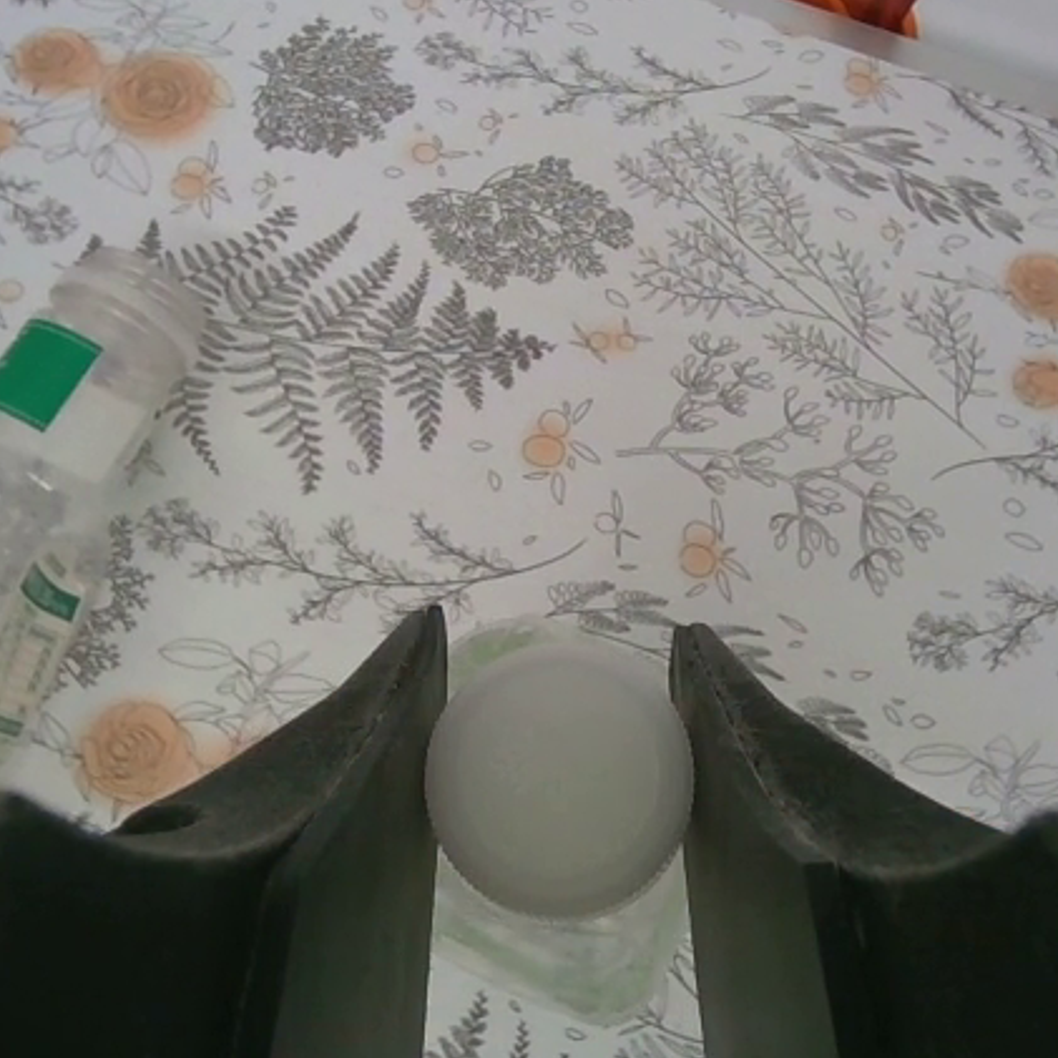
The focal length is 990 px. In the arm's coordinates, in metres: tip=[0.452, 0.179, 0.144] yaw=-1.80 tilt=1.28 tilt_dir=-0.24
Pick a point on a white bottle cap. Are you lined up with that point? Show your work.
White bottle cap: at (559, 777)
Spot straight below the gripper: (549, 780)
Offset right in the picture: about -0.002 m
Offset up in the picture: about -0.024 m
Picture right, in the arm's axes = (cos(yaw), sin(yaw)) = (cos(-1.80), sin(-1.80)) = (-0.227, -0.974)
Picture up, in the arm's axes = (-sin(yaw), cos(yaw)) = (0.974, -0.227)
Move = offset right * picture right + offset up * picture up = -0.002 * (-0.227, -0.974) + (-0.024) * (0.974, -0.227) = (-0.023, 0.007) m
Target = tip + move = (0.452, 0.179) + (-0.023, 0.007) = (0.429, 0.186) m
Distance to move = sqrt((-0.023)^2 + 0.007^2) = 0.024 m
Lined up (within 0.02 m)? 0.024 >= 0.02, so no
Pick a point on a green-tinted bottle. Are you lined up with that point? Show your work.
Green-tinted bottle: at (554, 961)
Spot straight below the gripper: (549, 780)
Offset right in the picture: about 0.002 m
Offset up in the picture: about -0.046 m
Picture right, in the arm's axes = (cos(yaw), sin(yaw)) = (cos(-1.80), sin(-1.80)) = (-0.227, -0.974)
Picture up, in the arm's axes = (-sin(yaw), cos(yaw)) = (0.974, -0.227)
Move = offset right * picture right + offset up * picture up = 0.002 * (-0.227, -0.974) + (-0.046) * (0.974, -0.227) = (-0.045, 0.008) m
Target = tip + move = (0.452, 0.179) + (-0.045, 0.008) = (0.407, 0.187) m
Distance to move = sqrt((-0.045)^2 + 0.008^2) = 0.046 m
Lined up (within 0.02 m)? 0.046 >= 0.02, so no
